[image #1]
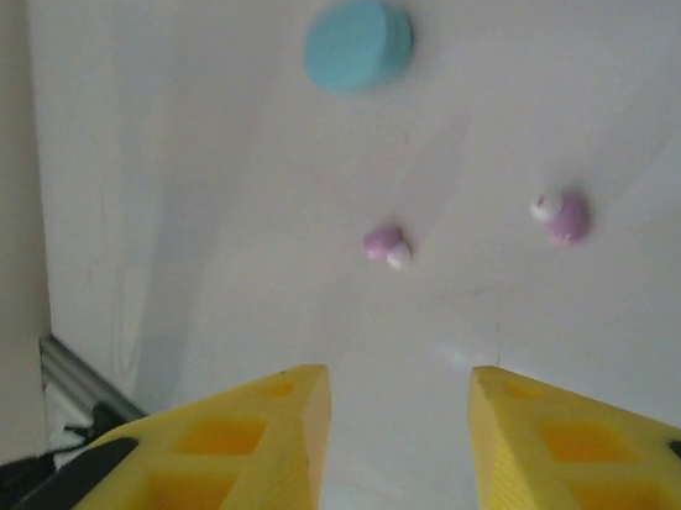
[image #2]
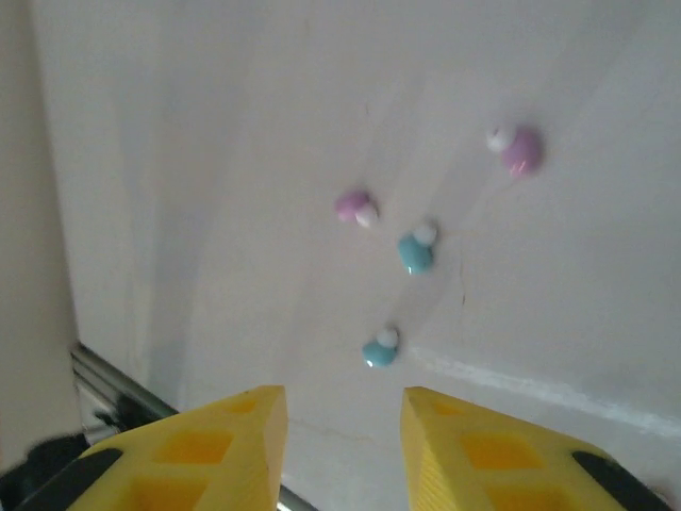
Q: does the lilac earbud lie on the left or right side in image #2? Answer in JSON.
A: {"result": "right"}
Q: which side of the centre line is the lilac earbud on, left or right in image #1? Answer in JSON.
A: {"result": "right"}
